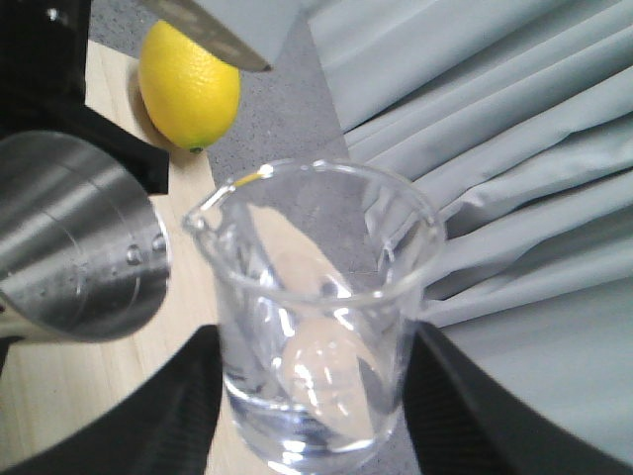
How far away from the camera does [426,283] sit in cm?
58.7

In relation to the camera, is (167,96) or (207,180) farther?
(207,180)

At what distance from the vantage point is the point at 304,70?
0.637 meters

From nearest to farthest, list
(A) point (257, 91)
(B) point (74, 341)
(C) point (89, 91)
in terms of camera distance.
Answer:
(B) point (74, 341) → (C) point (89, 91) → (A) point (257, 91)

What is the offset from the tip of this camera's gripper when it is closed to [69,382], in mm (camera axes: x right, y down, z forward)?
(-112, 38, 101)

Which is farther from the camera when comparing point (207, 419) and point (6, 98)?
point (6, 98)

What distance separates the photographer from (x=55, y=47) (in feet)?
0.391

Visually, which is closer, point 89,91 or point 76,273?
point 76,273

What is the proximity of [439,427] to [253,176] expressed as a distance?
2.51 inches

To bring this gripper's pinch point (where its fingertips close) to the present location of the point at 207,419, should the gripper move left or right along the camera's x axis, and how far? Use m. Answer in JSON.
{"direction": "left", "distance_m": 0.023}

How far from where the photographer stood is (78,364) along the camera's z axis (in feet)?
0.735

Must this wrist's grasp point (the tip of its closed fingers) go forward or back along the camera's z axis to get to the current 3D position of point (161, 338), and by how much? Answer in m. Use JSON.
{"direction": "forward", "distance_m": 0.151}

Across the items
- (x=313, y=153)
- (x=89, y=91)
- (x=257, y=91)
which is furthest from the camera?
(x=313, y=153)

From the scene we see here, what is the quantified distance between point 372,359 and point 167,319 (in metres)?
0.204

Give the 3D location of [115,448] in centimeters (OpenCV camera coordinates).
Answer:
(-2.8, 3.0, 6.7)

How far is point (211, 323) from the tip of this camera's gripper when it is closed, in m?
0.202

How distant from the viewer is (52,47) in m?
0.119

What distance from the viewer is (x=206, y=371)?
3.68 inches

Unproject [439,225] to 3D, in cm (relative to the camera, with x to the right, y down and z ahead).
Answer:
(2.3, 0.0, 9.4)

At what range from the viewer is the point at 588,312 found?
1.764ft

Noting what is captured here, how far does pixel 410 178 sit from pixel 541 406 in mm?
303

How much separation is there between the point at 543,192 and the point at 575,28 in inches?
7.04

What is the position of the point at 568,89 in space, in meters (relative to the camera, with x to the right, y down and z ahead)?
(0.271, -0.149, 0.533)

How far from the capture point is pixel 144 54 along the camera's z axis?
0.294m

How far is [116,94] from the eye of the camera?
0.304 metres

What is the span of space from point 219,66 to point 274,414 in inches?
9.59
